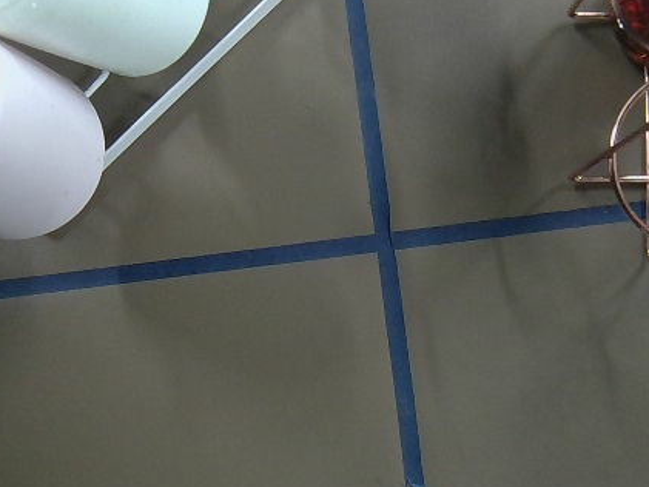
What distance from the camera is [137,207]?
0.393m

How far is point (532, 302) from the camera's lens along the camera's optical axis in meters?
0.383

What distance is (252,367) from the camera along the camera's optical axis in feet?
1.259

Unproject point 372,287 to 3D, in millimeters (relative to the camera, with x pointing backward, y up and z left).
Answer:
(-386, -24, -26)

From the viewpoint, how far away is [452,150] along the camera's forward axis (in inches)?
15.43

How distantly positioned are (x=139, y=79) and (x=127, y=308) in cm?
12.5

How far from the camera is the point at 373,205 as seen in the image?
39.0 centimetres

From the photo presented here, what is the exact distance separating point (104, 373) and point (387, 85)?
0.719 feet

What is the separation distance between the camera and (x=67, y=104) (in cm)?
28.2

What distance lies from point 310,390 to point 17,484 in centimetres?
16.6

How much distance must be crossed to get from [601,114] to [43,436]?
1.143 feet

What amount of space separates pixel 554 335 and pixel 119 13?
0.264 m

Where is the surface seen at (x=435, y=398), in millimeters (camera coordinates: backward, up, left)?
(-380, -83, -60)

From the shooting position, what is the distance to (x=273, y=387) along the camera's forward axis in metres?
0.382

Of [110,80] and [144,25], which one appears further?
[110,80]

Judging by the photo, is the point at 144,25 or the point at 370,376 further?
the point at 370,376

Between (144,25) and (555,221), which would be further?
(555,221)

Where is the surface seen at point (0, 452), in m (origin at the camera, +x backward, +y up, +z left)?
(-0.382, -0.113, 0.175)

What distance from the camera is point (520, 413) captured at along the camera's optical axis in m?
0.378

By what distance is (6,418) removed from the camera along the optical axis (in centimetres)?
38.4

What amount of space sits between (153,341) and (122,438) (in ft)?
0.180
